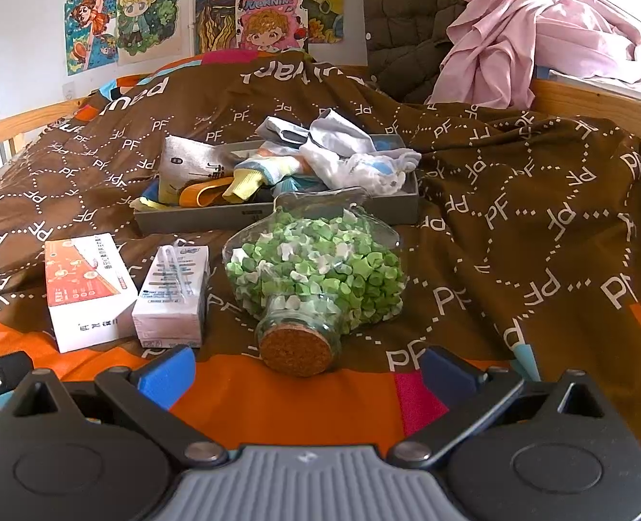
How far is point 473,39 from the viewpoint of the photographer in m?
0.464

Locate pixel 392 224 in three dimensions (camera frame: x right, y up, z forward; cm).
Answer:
(7.5, 3.8, 36.6)

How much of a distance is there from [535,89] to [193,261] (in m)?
0.547

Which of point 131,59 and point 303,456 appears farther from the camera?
point 131,59

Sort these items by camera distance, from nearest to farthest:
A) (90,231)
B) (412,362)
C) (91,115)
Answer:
1. (412,362)
2. (90,231)
3. (91,115)

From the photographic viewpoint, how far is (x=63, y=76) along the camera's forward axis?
39.02 inches

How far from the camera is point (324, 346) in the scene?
7.97 inches

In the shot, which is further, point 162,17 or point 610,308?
point 162,17

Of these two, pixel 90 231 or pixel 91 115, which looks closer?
pixel 90 231

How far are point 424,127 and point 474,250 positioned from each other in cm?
27.4

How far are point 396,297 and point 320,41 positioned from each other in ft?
3.678

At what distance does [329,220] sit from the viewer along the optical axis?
31.5 cm

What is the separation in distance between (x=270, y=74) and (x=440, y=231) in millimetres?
594

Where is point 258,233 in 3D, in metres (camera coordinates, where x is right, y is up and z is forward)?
(-0.050, 0.022, 0.286)

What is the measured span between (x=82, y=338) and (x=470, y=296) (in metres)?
0.296

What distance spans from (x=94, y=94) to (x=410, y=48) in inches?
38.00

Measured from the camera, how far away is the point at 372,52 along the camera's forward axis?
0.843m

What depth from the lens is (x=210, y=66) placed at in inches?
29.15

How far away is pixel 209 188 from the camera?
40.4 centimetres

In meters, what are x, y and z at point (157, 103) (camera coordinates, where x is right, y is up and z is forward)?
(-0.359, 0.348, 0.674)

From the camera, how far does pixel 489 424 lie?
6.5 centimetres

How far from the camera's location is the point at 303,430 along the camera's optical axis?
0.176 metres

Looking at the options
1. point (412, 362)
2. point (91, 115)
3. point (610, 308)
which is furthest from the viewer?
point (91, 115)
